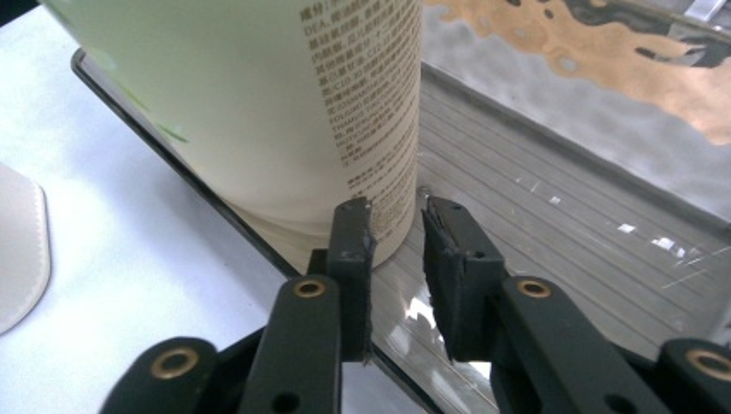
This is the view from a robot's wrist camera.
Prompt: Measure the straight-line distance from pixel [111, 144] to pixel [33, 259]. (Unit: centimetres)
Response: 8.1 centimetres

Prompt: What is the distance between the camera and pixel [111, 144]? (Unit: centimetres)
Response: 23.3 centimetres

Prompt: Range to pixel [580, 28]? (Unit: centimetres)
Response: 15.3 centimetres

Prompt: Can you measure pixel [371, 194] to pixel [561, 190]? (Unit: centimetres)
Response: 12.8 centimetres

Prompt: distance from pixel [580, 28] to pixel [173, 278]? (Unit: centimetres)
Response: 21.6 centimetres

